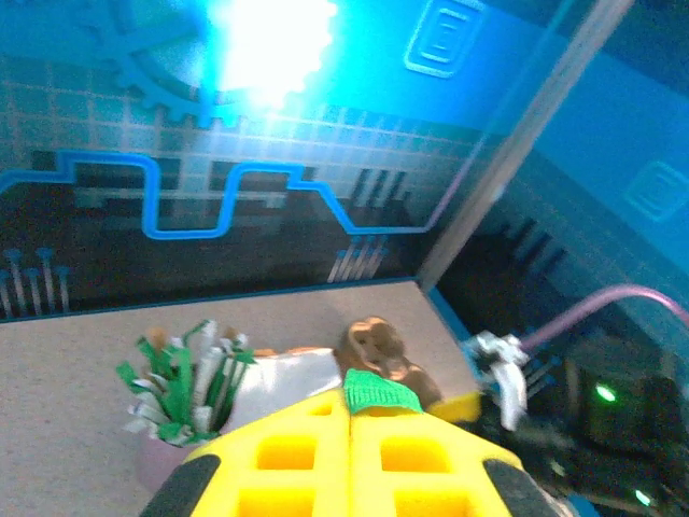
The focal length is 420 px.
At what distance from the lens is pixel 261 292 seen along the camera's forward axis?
86.6 cm

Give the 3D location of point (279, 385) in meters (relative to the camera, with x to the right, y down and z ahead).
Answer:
(-0.105, 0.205, 0.675)

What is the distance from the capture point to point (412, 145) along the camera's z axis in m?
0.756

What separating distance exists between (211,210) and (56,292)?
10.76 inches

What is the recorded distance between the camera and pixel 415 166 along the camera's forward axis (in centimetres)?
79.7

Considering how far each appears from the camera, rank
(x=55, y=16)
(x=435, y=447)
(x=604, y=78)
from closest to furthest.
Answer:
(x=435, y=447) → (x=55, y=16) → (x=604, y=78)

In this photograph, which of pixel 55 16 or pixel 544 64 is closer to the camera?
pixel 55 16

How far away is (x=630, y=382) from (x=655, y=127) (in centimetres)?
55.5

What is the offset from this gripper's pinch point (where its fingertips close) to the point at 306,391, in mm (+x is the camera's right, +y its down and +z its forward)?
(-63, 182, 586)

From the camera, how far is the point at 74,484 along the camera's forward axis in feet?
1.689

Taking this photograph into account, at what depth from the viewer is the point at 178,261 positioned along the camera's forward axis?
0.714 m

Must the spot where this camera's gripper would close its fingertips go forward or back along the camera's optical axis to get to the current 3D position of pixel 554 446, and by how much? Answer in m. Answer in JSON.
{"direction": "forward", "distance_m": 0.240}

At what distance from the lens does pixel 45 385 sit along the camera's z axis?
1.916 feet

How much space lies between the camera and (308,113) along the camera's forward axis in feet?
2.033

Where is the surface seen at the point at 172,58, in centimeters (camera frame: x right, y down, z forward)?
(-20.3, -23.5, 49.0)

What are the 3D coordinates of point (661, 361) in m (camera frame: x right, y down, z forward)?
(0.223, 0.073, 0.291)

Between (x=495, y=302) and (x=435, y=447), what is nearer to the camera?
(x=435, y=447)

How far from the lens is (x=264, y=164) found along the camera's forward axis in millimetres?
651

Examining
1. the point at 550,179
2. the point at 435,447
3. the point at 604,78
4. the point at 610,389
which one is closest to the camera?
the point at 435,447

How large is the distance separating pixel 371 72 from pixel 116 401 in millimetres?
607

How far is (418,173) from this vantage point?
2.679 ft

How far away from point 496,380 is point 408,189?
0.532m

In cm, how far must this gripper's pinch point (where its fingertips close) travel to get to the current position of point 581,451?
31.5

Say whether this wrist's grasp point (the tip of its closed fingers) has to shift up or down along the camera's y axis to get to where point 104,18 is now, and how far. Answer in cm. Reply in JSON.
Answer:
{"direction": "up", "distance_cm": 28.6}

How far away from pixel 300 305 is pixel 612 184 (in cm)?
61.0

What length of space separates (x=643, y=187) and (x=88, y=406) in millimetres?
906

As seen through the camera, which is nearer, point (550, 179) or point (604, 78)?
point (604, 78)
